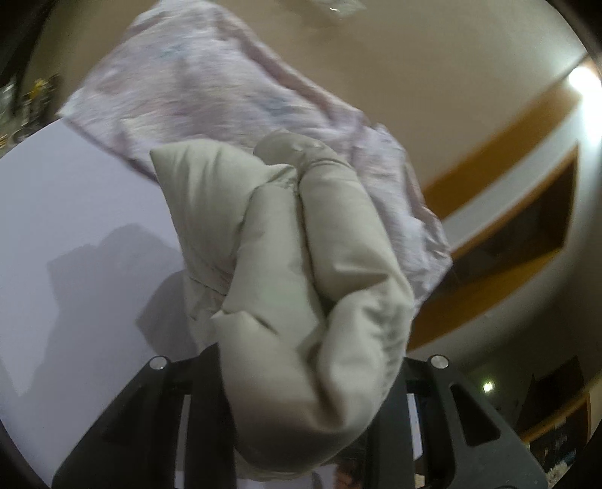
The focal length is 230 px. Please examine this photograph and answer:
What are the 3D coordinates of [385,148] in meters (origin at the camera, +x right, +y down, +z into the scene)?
(0.208, -0.241, 0.495)

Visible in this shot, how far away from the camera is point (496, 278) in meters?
1.21

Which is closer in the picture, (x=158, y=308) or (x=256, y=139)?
(x=158, y=308)

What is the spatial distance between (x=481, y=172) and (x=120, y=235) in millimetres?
898

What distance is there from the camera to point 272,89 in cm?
33.2

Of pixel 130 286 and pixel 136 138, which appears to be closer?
pixel 130 286

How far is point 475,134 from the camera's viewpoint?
46.4 centimetres

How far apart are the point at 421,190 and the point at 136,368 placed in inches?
29.39

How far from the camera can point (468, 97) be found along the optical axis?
399mm

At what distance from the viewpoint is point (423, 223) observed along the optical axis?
0.61 meters

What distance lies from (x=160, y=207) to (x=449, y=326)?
1.84 m

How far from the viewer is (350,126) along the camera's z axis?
0.45 meters

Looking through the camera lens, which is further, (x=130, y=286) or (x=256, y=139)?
(x=256, y=139)

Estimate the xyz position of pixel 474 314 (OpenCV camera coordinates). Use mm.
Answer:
(1275, 488, 1270)

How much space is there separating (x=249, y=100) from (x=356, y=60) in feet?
1.01

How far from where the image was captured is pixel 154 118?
0.28 meters

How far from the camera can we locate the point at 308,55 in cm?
38.8

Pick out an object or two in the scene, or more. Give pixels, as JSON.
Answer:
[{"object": "bed", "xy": [75, 226]}, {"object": "pale puffy jacket", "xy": [294, 256]}]
